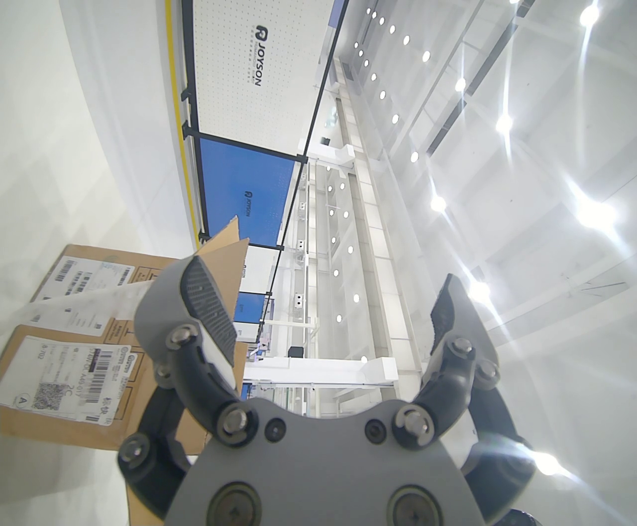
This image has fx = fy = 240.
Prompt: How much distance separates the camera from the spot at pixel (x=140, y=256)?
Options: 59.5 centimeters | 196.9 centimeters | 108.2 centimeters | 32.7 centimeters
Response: 32.7 centimeters

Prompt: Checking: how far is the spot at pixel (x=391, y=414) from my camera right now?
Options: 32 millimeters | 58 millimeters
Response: 58 millimeters

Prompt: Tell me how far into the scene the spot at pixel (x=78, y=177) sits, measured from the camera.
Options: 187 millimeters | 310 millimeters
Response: 310 millimeters

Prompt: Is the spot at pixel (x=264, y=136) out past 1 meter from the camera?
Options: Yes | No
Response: Yes

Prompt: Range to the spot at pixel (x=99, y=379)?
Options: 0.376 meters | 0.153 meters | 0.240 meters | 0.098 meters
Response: 0.240 meters

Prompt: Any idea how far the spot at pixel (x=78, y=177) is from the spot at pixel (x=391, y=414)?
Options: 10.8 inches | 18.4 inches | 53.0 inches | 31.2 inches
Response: 18.4 inches

